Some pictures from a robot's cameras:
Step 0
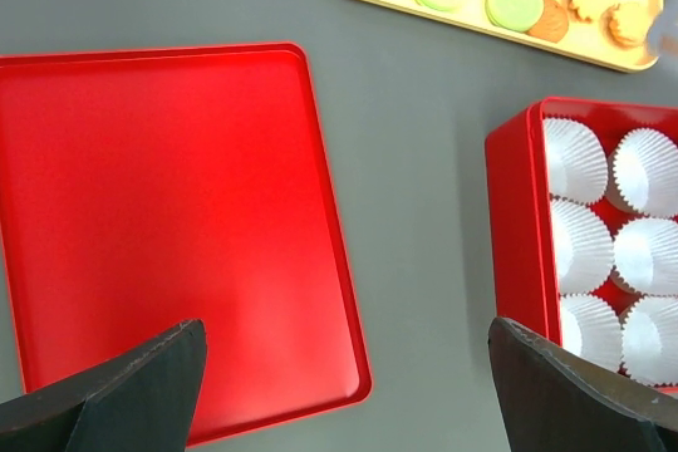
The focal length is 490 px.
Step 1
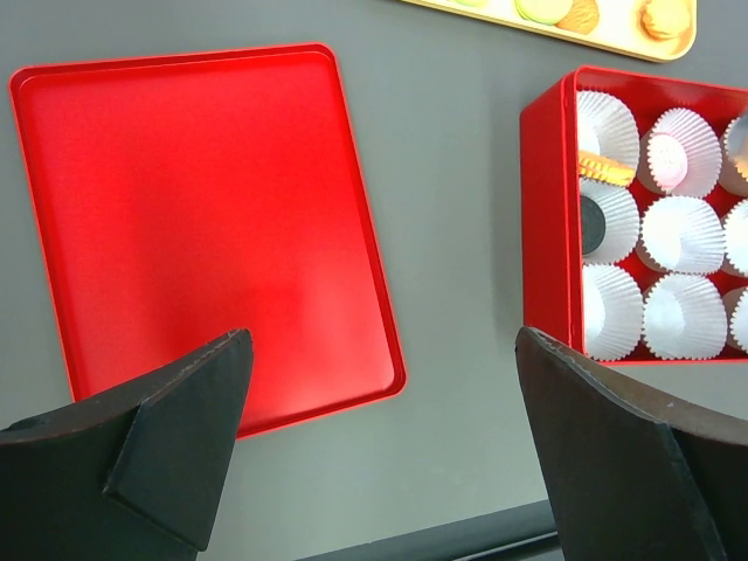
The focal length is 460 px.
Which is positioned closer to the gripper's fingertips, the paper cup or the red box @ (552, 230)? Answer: red box
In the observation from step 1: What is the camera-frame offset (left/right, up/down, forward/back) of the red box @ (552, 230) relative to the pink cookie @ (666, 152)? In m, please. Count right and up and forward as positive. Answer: [-0.115, -0.070, -0.055]
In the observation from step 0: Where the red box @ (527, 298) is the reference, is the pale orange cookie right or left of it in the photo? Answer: right
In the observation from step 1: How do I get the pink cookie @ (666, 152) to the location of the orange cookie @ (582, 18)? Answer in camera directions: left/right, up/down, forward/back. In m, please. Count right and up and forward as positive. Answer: [-0.069, 0.109, -0.001]
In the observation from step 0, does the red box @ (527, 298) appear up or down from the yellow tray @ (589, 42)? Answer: down
